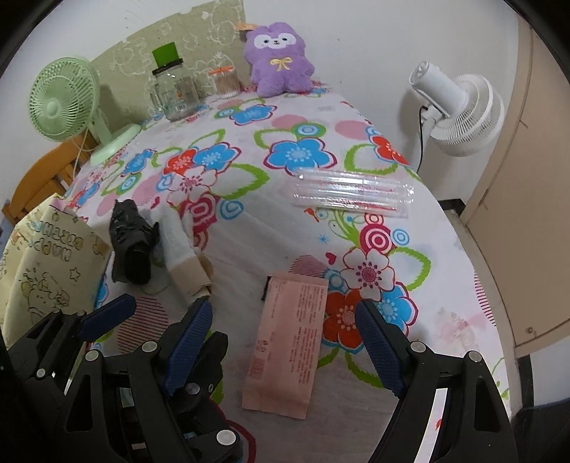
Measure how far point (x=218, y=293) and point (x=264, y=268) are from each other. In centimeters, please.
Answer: about 3.9 cm
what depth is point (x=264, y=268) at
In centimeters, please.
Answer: about 16.1 cm
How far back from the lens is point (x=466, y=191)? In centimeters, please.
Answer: about 90.2 cm
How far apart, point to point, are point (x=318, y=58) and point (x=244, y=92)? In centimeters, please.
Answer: about 22.3 cm
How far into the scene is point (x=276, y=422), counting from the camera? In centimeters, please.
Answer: about 9.9 cm
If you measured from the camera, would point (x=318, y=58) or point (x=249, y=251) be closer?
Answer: point (x=249, y=251)
